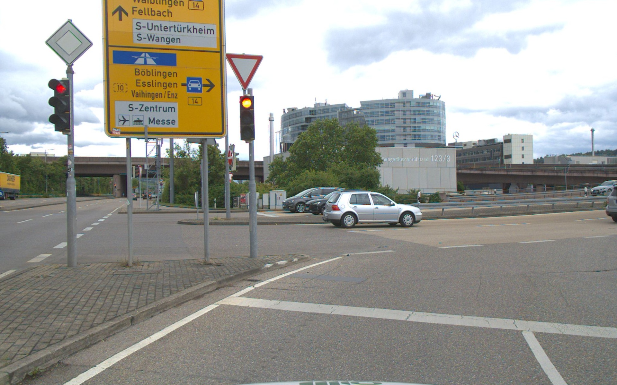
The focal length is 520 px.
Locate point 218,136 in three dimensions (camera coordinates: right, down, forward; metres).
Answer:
(-1.86, -0.99, 10.20)

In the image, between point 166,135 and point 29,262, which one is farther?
point 29,262

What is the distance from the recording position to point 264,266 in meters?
9.54

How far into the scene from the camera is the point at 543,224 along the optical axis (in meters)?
22.0

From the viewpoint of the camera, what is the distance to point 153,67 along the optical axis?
9.94 m

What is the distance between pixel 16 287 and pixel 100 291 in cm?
127

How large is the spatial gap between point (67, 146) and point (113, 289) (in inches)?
138

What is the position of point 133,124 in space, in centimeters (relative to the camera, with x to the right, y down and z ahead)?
(-338, -117, 976)

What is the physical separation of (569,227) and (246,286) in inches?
658

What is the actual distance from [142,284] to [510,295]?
5.40 m

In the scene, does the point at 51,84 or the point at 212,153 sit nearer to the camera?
the point at 51,84

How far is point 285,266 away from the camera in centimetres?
1029

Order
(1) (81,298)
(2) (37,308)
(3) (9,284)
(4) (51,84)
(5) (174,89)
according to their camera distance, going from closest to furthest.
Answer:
(2) (37,308)
(1) (81,298)
(3) (9,284)
(4) (51,84)
(5) (174,89)

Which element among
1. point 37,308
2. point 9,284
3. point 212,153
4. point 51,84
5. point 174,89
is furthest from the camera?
point 212,153

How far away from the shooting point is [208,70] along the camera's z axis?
10158mm

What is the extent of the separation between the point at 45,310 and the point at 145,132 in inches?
180

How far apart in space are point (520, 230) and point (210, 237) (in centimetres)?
1123

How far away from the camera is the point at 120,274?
354 inches

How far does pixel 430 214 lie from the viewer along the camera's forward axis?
2821 cm

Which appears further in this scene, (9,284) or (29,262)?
(29,262)

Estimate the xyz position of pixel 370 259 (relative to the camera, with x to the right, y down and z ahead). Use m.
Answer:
(1.29, 1.51, 11.69)

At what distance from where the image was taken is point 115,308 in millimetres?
6106

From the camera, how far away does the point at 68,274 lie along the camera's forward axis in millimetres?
8732
